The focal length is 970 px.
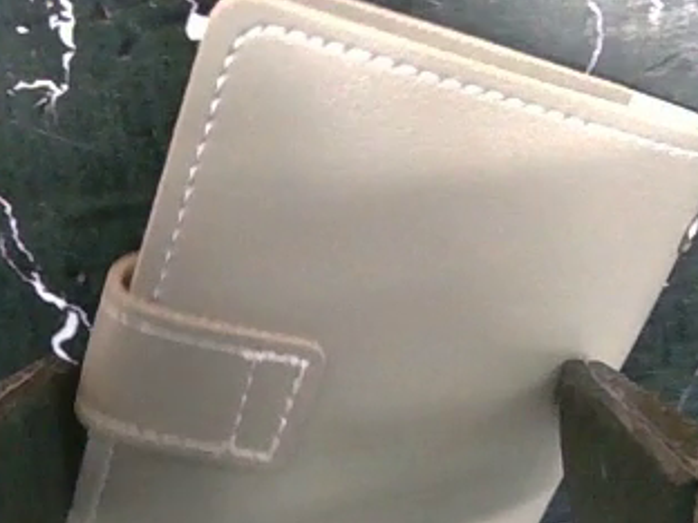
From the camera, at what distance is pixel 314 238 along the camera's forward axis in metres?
0.129

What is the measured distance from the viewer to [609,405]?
4.79 inches

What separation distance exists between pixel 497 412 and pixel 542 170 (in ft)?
0.125

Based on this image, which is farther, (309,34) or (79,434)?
(79,434)

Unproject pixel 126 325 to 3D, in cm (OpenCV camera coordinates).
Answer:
(-2.9, 0.8, 12.8)

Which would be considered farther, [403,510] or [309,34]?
[403,510]

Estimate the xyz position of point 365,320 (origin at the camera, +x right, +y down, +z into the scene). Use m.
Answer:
(0.002, 0.008, 0.135)

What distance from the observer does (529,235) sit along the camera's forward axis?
13.5 cm

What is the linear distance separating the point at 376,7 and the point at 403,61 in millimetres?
17

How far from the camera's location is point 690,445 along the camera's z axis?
10.4cm

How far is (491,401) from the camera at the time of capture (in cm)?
14.5

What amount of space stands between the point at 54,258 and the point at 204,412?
1.43 inches

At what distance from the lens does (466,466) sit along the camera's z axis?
5.87 inches

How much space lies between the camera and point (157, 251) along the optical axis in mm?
127

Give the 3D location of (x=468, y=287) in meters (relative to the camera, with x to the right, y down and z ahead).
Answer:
(0.017, 0.004, 0.136)

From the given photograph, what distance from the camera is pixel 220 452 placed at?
13.8 centimetres

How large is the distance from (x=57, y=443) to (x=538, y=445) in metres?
0.072

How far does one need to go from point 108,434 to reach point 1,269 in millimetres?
35

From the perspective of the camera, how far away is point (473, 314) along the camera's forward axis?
0.138 meters

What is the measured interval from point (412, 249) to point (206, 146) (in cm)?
3.1
